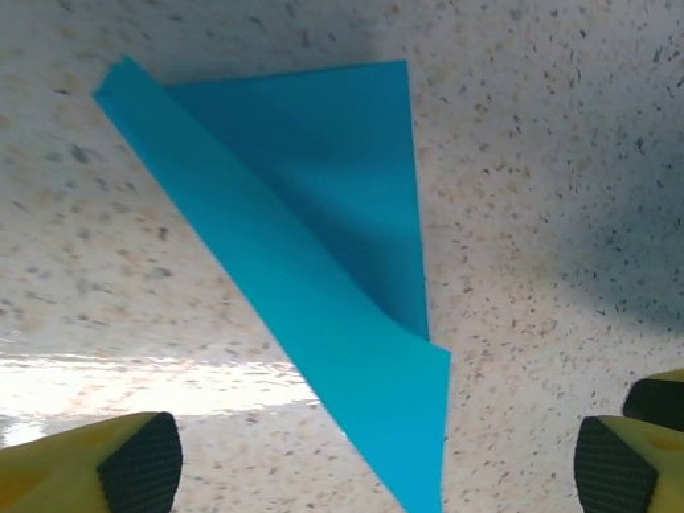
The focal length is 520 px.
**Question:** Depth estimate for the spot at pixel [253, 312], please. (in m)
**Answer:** Maybe 0.164 m.

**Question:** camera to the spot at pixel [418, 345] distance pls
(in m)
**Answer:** Roughly 0.184 m from the viewpoint.

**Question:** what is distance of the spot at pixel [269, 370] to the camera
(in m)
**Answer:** Close to 0.170 m.

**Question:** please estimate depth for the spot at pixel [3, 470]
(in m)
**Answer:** 0.073 m or so.

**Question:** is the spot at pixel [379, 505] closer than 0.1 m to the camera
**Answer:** No.

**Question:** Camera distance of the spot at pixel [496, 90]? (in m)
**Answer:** 0.167 m, roughly.

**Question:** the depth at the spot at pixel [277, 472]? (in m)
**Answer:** It's 0.181 m away.

